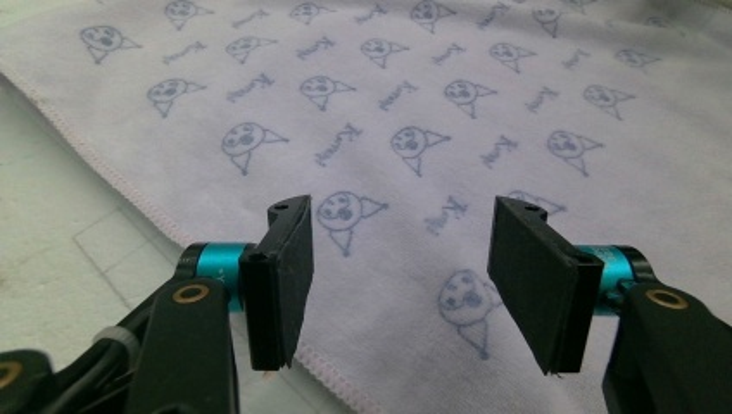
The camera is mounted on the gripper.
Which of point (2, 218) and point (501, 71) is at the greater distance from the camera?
Point (501, 71).
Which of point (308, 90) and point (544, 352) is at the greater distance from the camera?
Point (308, 90).
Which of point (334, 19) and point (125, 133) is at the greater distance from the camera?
Point (334, 19).
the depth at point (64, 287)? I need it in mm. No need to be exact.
Approx. 139mm.
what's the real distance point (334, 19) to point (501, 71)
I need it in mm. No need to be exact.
Approx. 120mm.
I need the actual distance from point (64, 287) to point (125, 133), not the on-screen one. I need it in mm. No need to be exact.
Approx. 83mm.
